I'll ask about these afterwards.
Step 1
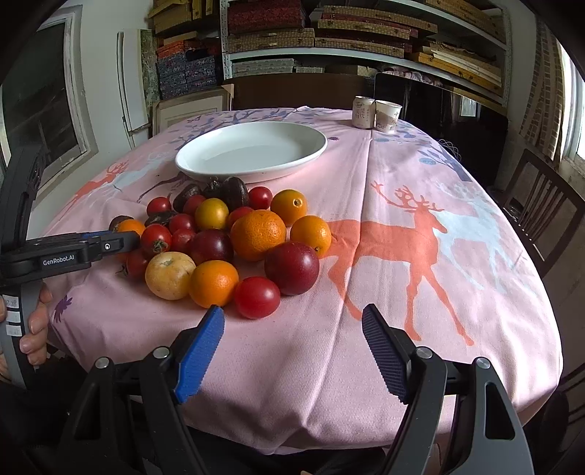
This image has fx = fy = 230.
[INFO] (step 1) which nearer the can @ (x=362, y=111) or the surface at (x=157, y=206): The surface at (x=157, y=206).
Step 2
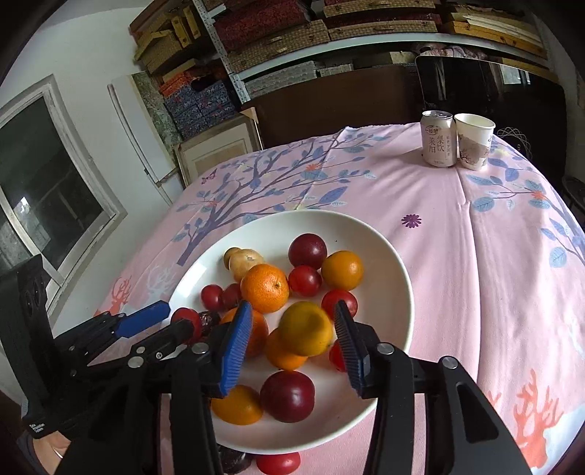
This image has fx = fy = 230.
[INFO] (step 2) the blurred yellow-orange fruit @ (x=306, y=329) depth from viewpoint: 138mm.
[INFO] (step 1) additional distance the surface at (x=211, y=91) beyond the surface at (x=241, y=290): 985mm.
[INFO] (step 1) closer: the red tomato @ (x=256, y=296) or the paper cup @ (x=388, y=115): The red tomato.
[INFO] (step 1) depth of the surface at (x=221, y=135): 410mm.
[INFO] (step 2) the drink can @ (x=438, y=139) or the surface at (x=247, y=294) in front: The surface at (x=247, y=294).
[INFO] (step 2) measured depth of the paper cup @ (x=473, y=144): 241mm.
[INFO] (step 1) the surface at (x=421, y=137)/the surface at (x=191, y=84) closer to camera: The surface at (x=421, y=137).
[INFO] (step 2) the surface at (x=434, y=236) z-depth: 223mm.
